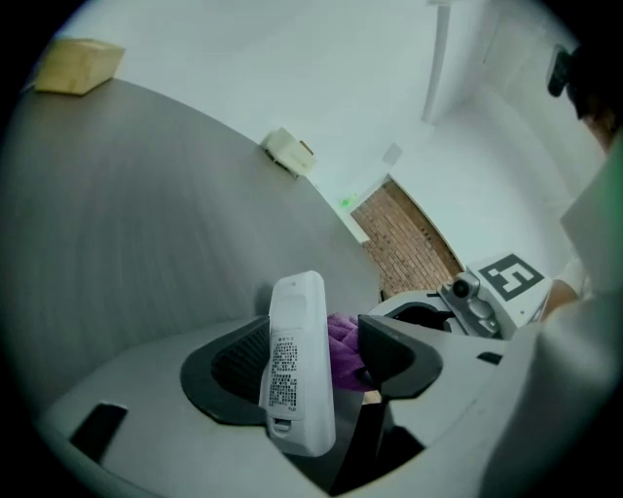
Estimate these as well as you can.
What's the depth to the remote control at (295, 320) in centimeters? 9.3 cm
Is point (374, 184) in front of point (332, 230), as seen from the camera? Nope
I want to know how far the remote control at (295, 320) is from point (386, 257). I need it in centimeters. 172.6 cm
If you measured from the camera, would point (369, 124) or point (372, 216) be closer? Point (369, 124)
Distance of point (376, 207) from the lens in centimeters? 162.3 cm
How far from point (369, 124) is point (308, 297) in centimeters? 119.5 cm
